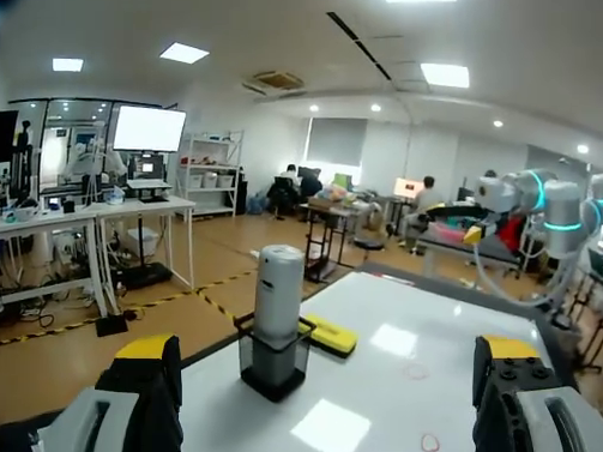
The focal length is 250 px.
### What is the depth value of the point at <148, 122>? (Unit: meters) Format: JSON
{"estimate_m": 1.665}

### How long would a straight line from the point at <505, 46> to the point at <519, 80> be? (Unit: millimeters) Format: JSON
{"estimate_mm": 789}

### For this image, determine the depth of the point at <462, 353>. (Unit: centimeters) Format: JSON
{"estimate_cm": 37.4}

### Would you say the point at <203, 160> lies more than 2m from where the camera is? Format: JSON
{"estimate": true}

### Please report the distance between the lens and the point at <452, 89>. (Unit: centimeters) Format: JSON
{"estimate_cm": 281.6}

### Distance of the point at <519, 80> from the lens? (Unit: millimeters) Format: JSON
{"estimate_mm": 1786}

